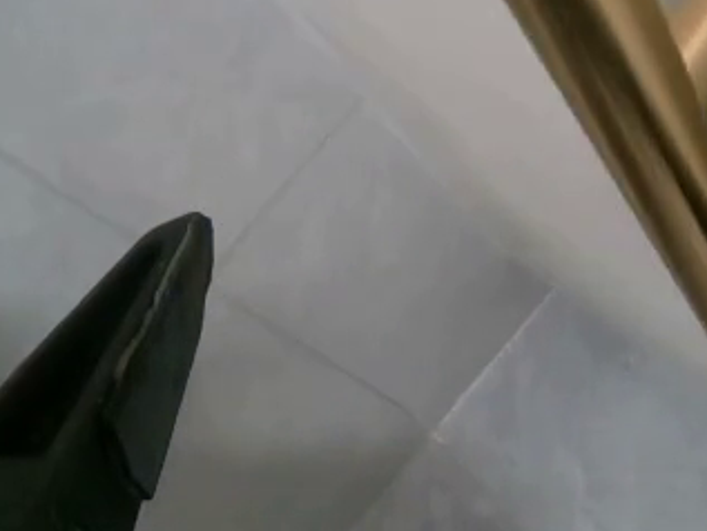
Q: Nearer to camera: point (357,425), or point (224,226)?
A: Point (224,226).
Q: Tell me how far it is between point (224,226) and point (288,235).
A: 2.2 inches.
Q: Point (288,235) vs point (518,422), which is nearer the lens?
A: Point (288,235).
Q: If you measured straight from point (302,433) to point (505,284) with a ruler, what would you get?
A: 10.3 inches.
